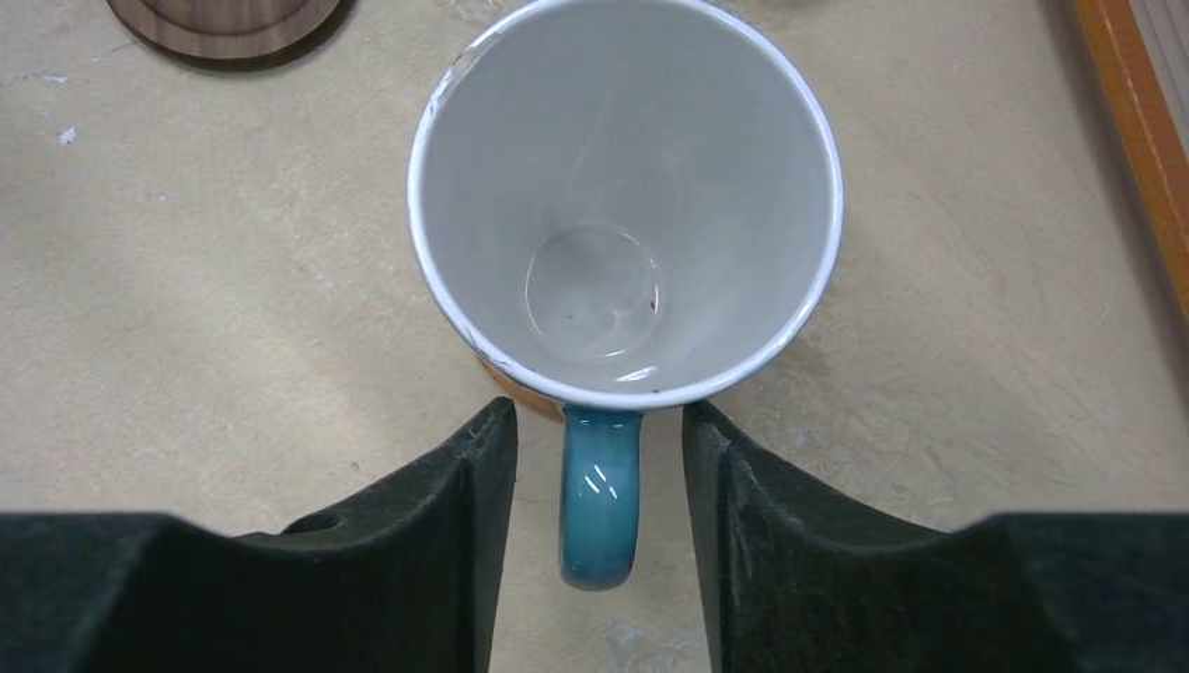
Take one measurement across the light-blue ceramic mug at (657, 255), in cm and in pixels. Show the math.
True size ~ 7.6 cm
Opposite edges: (467, 343), (840, 171)
Apparent size = sqrt((840 - 467)**2 + (343 - 171)**2) = 411 px
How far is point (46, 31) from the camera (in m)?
0.21
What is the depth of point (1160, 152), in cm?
22.6
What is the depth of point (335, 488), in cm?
20.2
